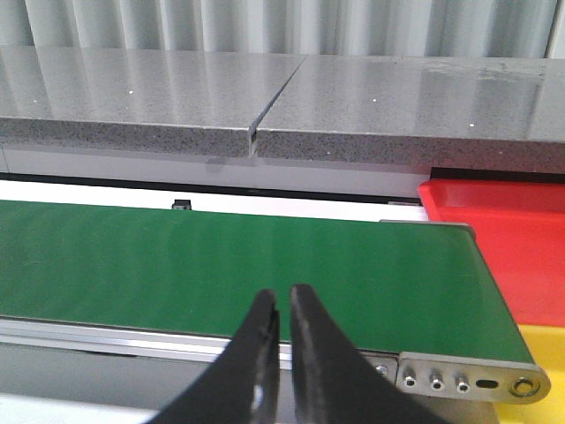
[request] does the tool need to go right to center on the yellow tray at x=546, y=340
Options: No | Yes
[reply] Yes
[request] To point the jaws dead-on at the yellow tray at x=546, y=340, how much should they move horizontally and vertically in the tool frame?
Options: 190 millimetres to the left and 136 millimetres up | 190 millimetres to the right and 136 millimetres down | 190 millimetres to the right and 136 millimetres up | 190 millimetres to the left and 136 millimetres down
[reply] 190 millimetres to the right and 136 millimetres down
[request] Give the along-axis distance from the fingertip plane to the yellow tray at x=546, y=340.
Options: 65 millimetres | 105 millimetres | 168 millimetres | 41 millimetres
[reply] 168 millimetres
